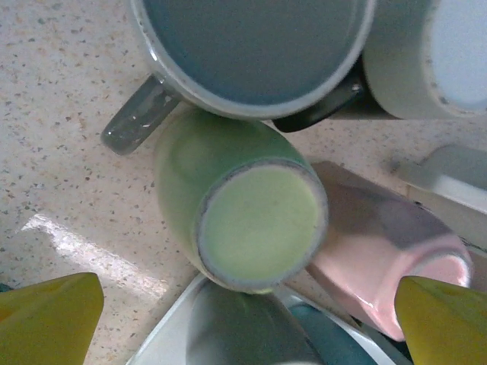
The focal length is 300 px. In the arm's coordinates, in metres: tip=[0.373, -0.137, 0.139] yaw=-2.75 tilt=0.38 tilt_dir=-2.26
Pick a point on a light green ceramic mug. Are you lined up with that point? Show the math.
Light green ceramic mug: pixel (255, 220)
Going straight down, the gripper lands at: (227, 254)
Offset right in the image ~ 0.011 m
Offset up in the image ~ 0.013 m
Image right, in the arm's axes = (cos(yaw), sin(yaw)) = (cos(-2.75), sin(-2.75)) = (-0.924, -0.382)
Image up, in the arm's axes = (-sin(yaw), cos(yaw)) = (0.382, -0.924)
Move = offset right * image right + offset up * image up = 0.011 * (-0.924, -0.382) + 0.013 * (0.382, -0.924) = (-0.005, -0.016) m
Goal = tip + move = (0.373, -0.137) + (-0.005, -0.016) = (0.368, -0.153) m
Distance to move = sqrt((-0.005)**2 + (-0.016)**2) = 0.017 m
Lined up (within 0.02 m)? 0.017 < 0.02, so yes
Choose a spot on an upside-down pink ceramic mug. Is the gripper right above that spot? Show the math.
Upside-down pink ceramic mug: pixel (380, 258)
Going straight down, the gripper lands at: (227, 254)
Offset right in the image ~ 0.075 m
Offset up in the image ~ -0.017 m
Image right, in the arm's axes = (cos(yaw), sin(yaw)) = (cos(-2.75), sin(-2.75)) = (-0.924, -0.382)
Image up, in the arm's axes = (-sin(yaw), cos(yaw)) = (0.382, -0.924)
Move = offset right * image right + offset up * image up = 0.075 * (-0.924, -0.382) + (-0.017) * (0.382, -0.924) = (-0.076, -0.013) m
Goal = tip + move = (0.373, -0.137) + (-0.076, -0.013) = (0.297, -0.150) m
Distance to move = sqrt((-0.076)**2 + (-0.013)**2) = 0.077 m
Lined up (within 0.02 m)? 0.077 >= 0.02, so no
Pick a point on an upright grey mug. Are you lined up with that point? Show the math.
Upright grey mug: pixel (252, 46)
Going straight down, the gripper lands at: (227, 254)
Offset right in the image ~ 0.006 m
Offset up in the image ~ 0.073 m
Image right, in the arm's axes = (cos(yaw), sin(yaw)) = (cos(-2.75), sin(-2.75)) = (-0.924, -0.382)
Image up, in the arm's axes = (-sin(yaw), cos(yaw)) = (0.382, -0.924)
Move = offset right * image right + offset up * image up = 0.006 * (-0.924, -0.382) + 0.073 * (0.382, -0.924) = (0.022, -0.070) m
Goal = tip + move = (0.373, -0.137) + (0.022, -0.070) = (0.395, -0.207) m
Distance to move = sqrt(0.022**2 + (-0.070)**2) = 0.073 m
Lined up (within 0.02 m)? 0.073 >= 0.02, so no
